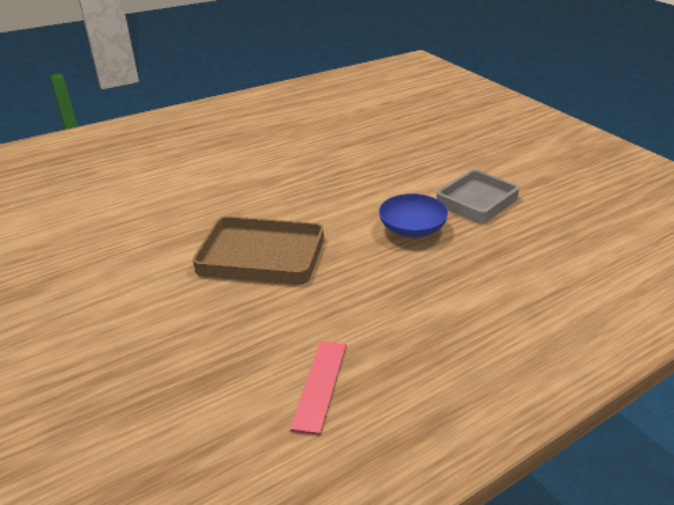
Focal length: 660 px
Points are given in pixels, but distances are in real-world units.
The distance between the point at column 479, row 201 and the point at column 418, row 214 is 0.093 meters.
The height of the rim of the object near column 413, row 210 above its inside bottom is 0.024 meters.
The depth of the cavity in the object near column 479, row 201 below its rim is 0.013 meters.
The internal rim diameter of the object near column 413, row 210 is 0.085 meters.
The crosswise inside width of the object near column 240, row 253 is 0.097 meters.
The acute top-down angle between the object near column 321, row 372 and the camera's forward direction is 13 deg.
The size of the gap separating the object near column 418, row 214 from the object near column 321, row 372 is 0.188 meters.
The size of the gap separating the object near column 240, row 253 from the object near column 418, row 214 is 0.072 meters.
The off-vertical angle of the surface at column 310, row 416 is 90 deg.
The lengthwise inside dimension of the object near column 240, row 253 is 0.130 meters.
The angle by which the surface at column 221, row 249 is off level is 0 deg.
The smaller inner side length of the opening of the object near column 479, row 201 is 0.070 meters.
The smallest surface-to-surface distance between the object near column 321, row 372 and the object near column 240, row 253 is 0.101 meters.
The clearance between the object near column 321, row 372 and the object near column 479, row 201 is 0.283 meters.
